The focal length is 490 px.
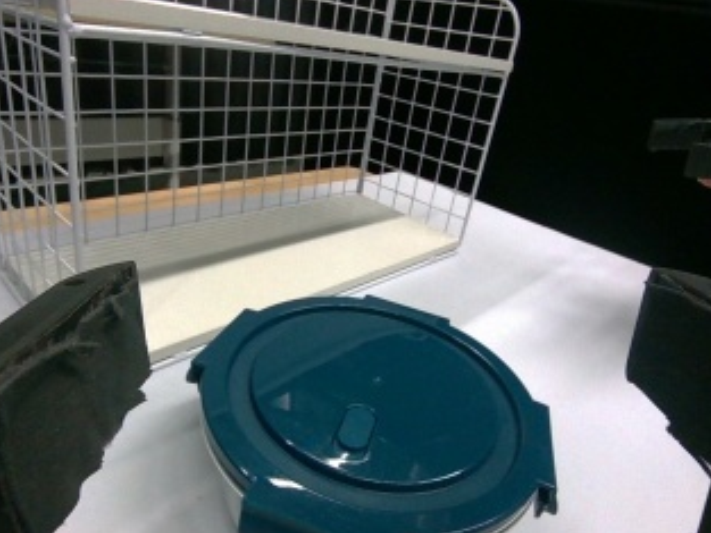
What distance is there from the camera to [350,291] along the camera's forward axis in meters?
0.421

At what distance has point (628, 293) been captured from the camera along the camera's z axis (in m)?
0.526

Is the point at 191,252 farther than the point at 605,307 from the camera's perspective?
No

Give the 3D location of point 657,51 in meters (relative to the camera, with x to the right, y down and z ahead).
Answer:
(0.444, -0.318, 0.732)

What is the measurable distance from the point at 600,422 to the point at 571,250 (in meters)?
0.331

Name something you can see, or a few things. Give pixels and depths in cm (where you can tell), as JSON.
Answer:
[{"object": "white wire rack", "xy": [235, 139]}, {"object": "dark teal clip-on lid", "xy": [371, 413], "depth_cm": 19.6}]

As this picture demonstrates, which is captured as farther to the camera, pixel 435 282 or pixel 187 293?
pixel 435 282

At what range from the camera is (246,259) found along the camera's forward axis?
1.355 ft

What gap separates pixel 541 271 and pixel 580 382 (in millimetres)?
195

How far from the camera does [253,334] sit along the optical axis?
23.4 centimetres

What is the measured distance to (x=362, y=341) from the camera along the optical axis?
24.4 cm

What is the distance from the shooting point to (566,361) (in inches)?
15.28

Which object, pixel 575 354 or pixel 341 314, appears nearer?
pixel 341 314

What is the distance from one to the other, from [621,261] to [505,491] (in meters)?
0.525

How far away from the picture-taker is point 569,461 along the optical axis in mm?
290

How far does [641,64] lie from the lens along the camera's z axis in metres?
0.746

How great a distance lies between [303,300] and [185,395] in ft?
0.299

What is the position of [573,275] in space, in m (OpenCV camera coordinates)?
(0.239, 0.010, 0.547)
